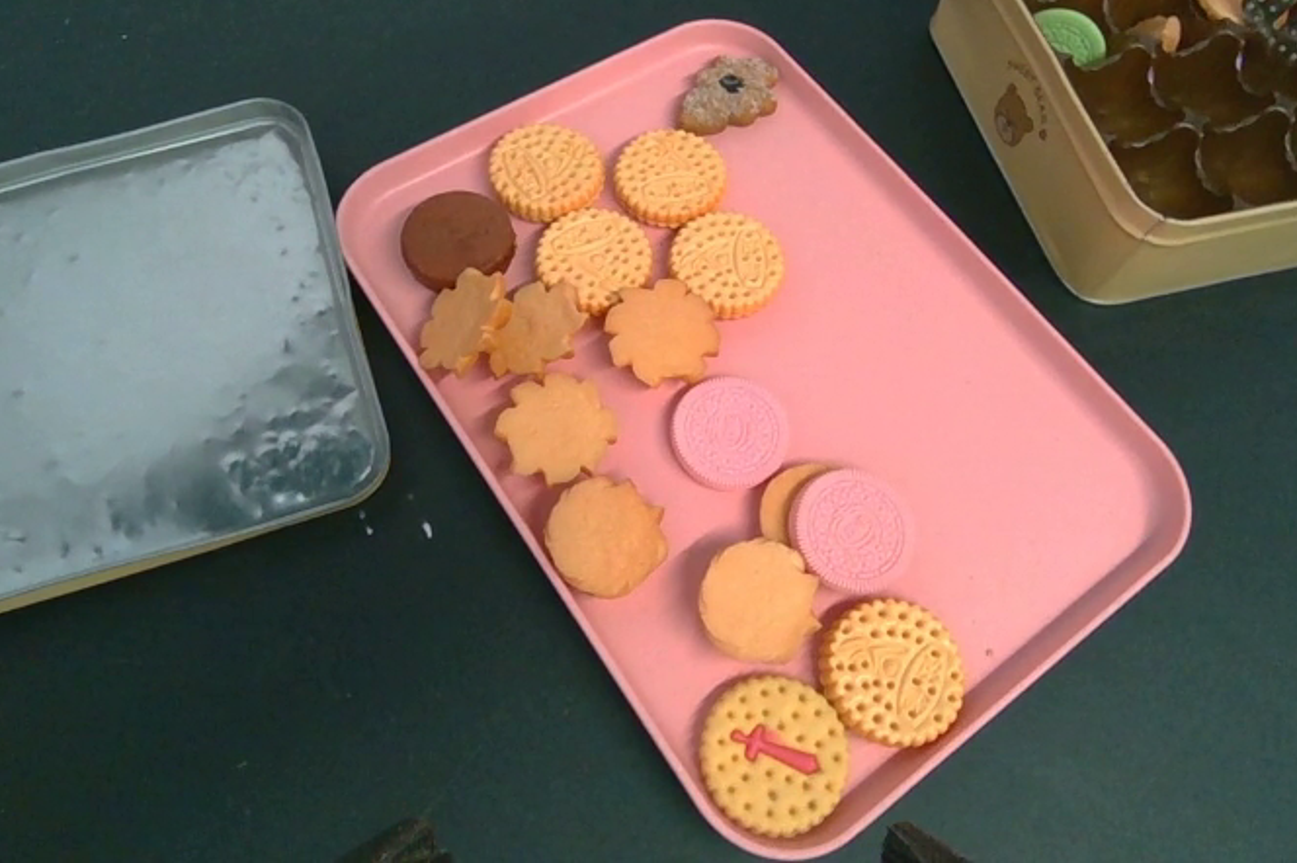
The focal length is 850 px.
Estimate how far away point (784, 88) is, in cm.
39.3
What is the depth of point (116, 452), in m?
0.30
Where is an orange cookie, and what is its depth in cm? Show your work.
Position in the image: (545, 159)
Edge pixels: (495, 190), (596, 149)
Size in pixels = √((596 - 495)² + (190 - 149)²) = 109 px
Real size ≈ 4.7 cm
Depth = focal length · real size / size in pixels = 850 · 4.7 / 109 = 36.7 cm
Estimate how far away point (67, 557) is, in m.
0.29
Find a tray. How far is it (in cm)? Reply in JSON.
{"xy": [102, 409], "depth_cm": 30.9}
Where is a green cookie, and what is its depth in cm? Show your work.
Position in the image: (1075, 38)
Edge pixels: (1049, 9), (1098, 59)
Size in pixels = √((1098 - 1049)² + (59 - 9)²) = 70 px
Real size ≈ 3.1 cm
Depth = focal length · real size / size in pixels = 850 · 3.1 / 70 = 37.6 cm
